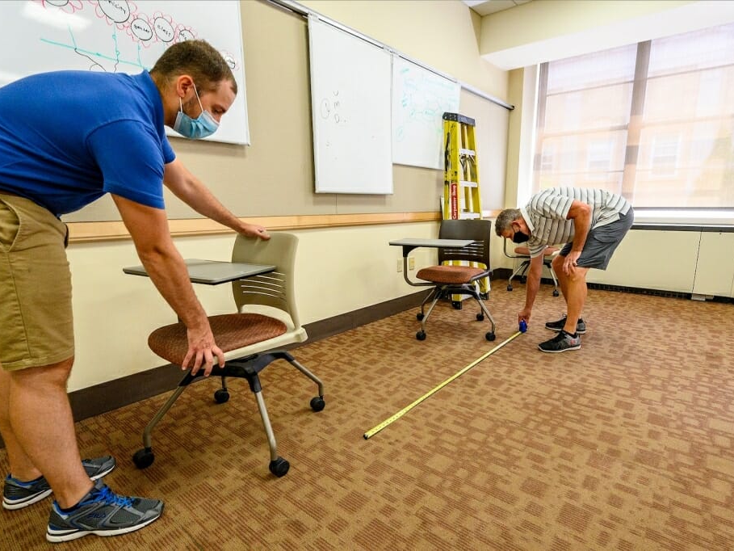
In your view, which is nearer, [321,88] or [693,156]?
[321,88]

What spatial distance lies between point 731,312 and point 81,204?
4714 mm

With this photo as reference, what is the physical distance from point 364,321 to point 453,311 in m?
0.88

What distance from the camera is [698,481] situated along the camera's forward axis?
1353 mm

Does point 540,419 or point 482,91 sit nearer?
point 540,419

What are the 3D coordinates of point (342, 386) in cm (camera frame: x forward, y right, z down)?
(203, -13, 59)

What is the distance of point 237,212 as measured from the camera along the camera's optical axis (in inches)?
84.8

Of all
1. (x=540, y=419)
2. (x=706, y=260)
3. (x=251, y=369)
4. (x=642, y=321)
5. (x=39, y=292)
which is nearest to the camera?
(x=39, y=292)

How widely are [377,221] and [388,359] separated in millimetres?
1170

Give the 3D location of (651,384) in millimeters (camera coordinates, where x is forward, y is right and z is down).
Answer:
(2076, 1494, 578)

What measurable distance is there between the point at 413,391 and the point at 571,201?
59.3 inches

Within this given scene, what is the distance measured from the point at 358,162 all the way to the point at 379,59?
0.81m

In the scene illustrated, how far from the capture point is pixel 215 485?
1.30 meters

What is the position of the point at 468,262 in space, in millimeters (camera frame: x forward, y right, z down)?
(3990, 1044, -127)

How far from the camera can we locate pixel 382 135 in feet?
9.81

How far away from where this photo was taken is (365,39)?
2725mm

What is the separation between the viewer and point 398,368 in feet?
7.45

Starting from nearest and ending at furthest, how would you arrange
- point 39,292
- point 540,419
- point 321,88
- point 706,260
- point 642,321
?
point 39,292
point 540,419
point 321,88
point 642,321
point 706,260

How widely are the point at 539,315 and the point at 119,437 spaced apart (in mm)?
3110

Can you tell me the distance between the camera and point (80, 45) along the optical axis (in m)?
1.53

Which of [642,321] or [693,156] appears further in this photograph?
[693,156]

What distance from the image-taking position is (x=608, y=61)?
4.35 meters

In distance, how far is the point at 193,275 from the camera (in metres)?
1.18
